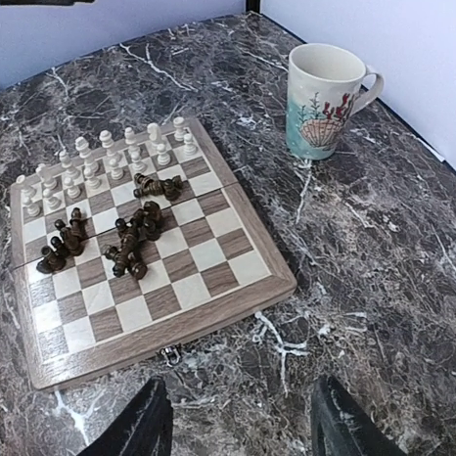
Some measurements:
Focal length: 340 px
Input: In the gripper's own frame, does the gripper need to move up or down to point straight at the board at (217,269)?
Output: Down
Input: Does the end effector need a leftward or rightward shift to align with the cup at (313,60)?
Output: Right
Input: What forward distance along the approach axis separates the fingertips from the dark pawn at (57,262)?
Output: 20.7cm
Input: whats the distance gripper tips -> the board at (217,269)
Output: 24.2cm
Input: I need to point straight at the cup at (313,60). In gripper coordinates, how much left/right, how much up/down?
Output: 9.2cm right / 10.6cm up
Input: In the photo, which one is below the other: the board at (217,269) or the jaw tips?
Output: The jaw tips
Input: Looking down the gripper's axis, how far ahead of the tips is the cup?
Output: 38.3cm
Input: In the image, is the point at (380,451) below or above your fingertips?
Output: Below
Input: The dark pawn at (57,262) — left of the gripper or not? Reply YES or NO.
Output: YES
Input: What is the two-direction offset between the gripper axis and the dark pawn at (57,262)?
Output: 19.7cm left / 9.0cm down
